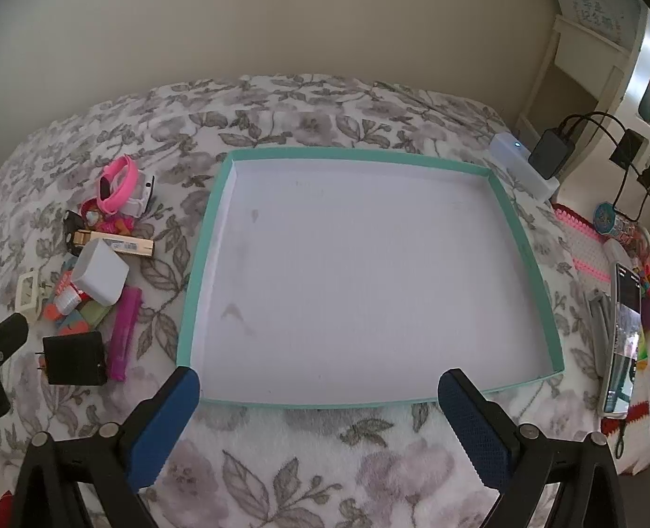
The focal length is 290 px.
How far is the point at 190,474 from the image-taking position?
0.473 feet

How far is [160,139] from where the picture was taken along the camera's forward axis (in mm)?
336

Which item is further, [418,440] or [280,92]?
[280,92]

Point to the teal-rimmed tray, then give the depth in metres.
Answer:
[359, 154], 0.279 metres

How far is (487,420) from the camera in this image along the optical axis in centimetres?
6.6

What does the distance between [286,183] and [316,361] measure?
0.18 m

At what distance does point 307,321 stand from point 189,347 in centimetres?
8.8

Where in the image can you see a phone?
(622, 338)

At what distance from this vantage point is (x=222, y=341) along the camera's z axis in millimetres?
198

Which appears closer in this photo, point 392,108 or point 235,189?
point 235,189

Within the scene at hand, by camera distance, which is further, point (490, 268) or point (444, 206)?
point (444, 206)

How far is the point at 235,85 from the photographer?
1.397ft

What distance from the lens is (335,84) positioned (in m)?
0.43

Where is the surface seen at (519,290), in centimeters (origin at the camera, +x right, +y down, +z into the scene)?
(18.9, 2.2, 23.4)

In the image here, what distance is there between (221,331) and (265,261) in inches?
2.68

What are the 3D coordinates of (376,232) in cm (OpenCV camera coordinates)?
(4.6, -2.8, 25.6)

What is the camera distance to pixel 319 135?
0.34 m

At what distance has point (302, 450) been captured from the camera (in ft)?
0.53

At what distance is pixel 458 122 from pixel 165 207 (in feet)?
1.44
